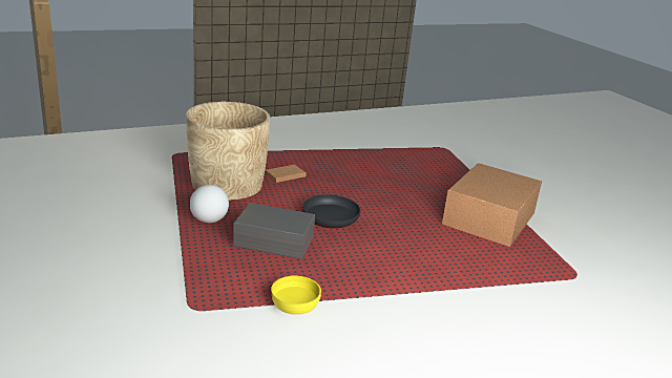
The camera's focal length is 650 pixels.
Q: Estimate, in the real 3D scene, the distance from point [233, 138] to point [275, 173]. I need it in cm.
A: 13.9
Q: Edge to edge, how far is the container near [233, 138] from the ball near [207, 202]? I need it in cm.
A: 3.6
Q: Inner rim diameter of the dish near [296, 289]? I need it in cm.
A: 5.3
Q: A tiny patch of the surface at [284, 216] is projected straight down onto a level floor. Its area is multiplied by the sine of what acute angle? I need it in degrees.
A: 90
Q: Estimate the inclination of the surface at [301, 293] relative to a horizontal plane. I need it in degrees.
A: 1
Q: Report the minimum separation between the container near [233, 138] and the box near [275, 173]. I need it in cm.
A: 1.6
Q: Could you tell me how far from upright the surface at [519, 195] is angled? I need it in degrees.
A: 90
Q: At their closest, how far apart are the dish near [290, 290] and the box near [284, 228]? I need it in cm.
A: 6.1
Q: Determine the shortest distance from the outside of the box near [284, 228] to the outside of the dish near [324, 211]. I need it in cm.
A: 2.5
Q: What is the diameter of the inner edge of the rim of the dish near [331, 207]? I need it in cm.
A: 7.9
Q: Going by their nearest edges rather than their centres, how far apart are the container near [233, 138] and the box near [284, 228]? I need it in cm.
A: 7.3
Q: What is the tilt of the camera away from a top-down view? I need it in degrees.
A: 64
